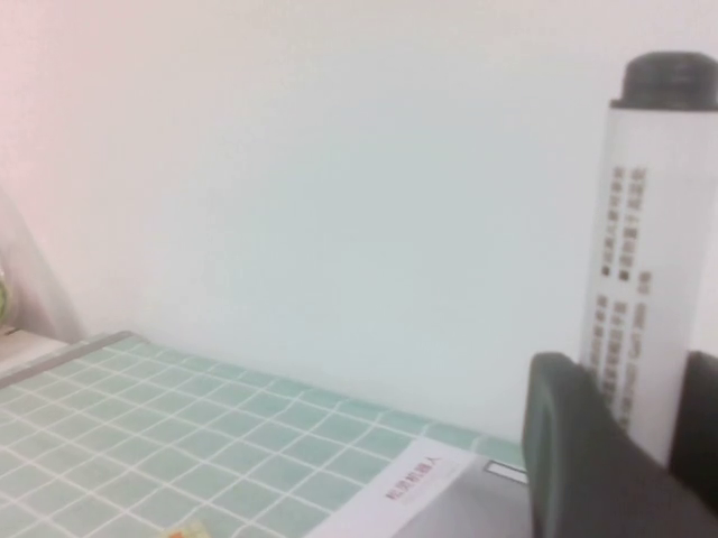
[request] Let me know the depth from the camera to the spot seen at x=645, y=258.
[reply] 0.096 meters
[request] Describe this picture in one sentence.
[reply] A dark gripper holds a white, black-ended tube with printed writing above a table with a green checked covering, with a plain pale wall behind.
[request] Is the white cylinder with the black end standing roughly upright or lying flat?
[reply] Roughly upright
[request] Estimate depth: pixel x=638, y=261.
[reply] 0.096 meters
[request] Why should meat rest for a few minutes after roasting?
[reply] Resting helps the meat keep more of its juices when it is cut.
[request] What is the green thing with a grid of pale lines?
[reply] It is a checked cloth or mat covering the table.
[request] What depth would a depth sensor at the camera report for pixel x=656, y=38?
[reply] 0.409 meters
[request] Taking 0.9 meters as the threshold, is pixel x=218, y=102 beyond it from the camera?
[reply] no
